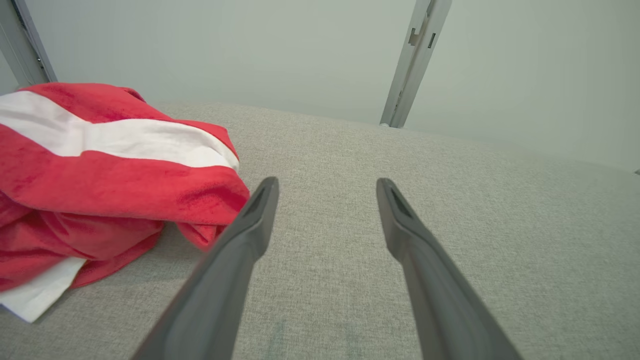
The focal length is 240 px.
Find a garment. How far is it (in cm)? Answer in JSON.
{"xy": [100, 164], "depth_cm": 14.1}
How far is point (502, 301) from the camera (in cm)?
19.5
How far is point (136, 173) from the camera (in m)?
0.147
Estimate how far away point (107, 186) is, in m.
0.137
